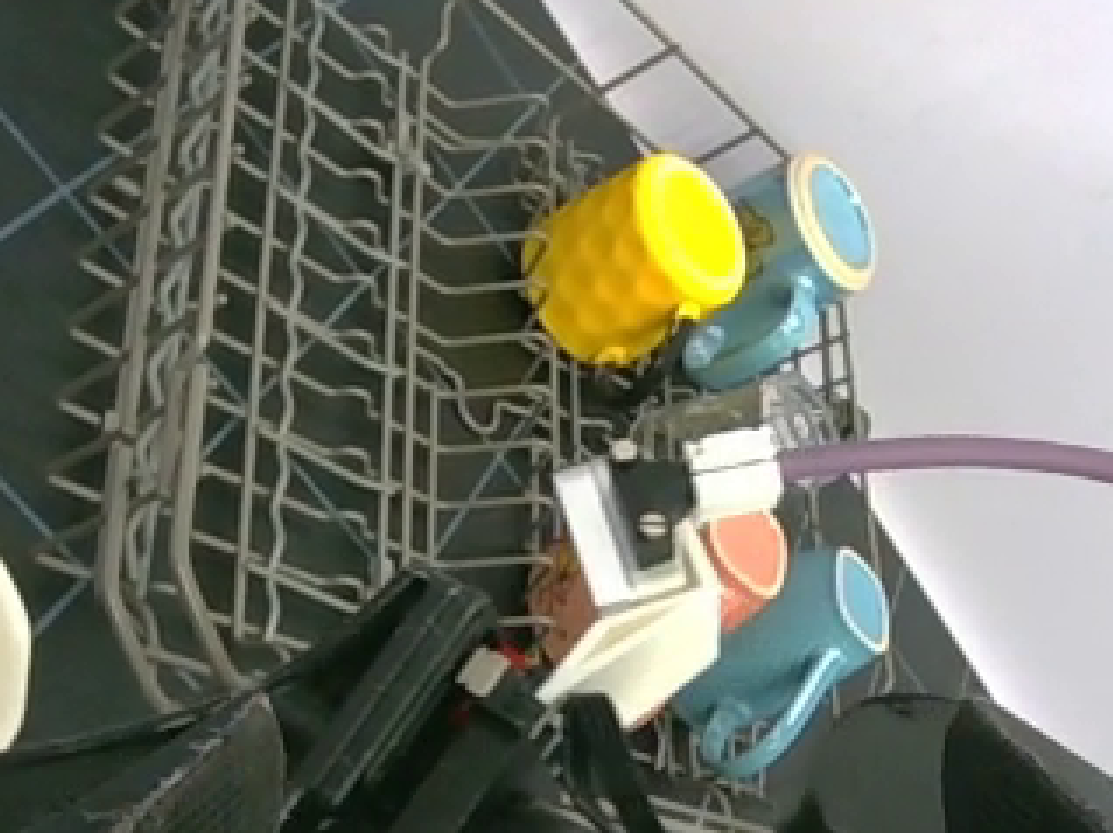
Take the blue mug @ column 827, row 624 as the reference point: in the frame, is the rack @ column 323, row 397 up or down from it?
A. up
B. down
A. up
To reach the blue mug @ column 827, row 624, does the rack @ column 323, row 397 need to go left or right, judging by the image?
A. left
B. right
B. right
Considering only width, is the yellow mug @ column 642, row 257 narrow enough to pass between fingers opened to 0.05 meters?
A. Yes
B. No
B. No
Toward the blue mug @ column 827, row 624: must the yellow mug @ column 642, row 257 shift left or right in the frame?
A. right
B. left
A. right
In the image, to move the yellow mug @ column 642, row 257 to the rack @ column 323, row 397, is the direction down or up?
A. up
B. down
B. down
